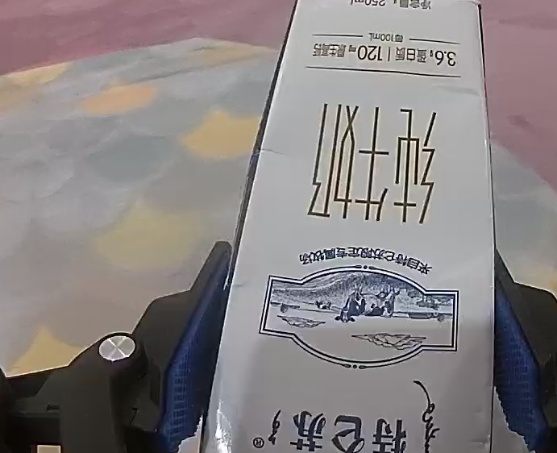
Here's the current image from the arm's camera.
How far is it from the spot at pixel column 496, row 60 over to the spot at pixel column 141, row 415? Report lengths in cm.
89.9
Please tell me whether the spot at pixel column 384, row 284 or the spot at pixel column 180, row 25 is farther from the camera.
spot at pixel column 180, row 25
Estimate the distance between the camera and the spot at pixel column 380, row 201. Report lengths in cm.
10.8
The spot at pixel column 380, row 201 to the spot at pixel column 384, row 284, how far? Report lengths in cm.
1.9
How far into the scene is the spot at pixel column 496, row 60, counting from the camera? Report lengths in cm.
80.3
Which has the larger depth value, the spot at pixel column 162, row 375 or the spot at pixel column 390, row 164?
spot at pixel column 390, row 164
